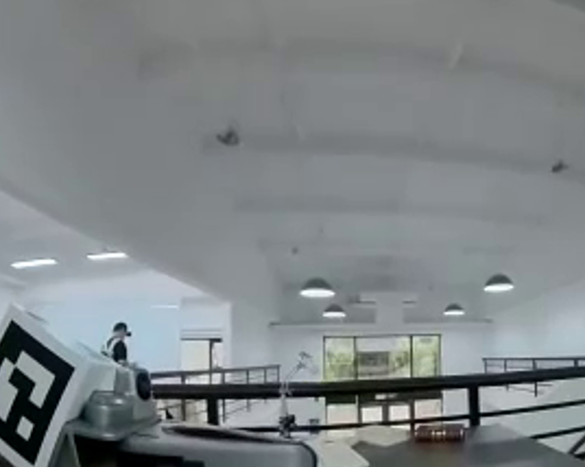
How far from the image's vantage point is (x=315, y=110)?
12.322 feet

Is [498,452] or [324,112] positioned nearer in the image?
[498,452]

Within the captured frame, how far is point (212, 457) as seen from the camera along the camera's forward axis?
0.167m

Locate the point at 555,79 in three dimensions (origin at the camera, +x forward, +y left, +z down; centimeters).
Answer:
(244.6, -223.3, -166.1)

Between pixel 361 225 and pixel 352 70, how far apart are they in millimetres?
3246

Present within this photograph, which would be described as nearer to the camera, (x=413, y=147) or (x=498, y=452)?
(x=498, y=452)

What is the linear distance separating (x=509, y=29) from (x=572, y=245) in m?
4.014

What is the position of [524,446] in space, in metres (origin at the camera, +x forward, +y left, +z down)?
(0.872, -0.843, 0.824)

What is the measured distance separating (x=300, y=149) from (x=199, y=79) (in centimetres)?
145.9

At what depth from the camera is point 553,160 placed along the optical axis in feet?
11.520

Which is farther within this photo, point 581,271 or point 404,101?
point 581,271

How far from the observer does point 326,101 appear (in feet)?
11.812

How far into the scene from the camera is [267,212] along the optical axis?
585.2 centimetres

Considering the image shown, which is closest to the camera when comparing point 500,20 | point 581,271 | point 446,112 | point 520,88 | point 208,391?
point 208,391

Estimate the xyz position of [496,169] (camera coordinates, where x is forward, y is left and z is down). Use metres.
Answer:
(3.937, -2.598, -1.016)

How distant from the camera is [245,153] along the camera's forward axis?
4.622m

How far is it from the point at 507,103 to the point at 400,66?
1.186m

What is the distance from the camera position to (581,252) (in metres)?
3.944

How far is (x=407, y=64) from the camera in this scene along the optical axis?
2.918 metres

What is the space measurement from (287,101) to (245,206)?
7.542 feet

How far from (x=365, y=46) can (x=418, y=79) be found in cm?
60.9

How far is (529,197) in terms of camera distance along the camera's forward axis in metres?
4.435

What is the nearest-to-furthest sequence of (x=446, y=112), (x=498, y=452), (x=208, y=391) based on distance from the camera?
(x=498, y=452) → (x=208, y=391) → (x=446, y=112)
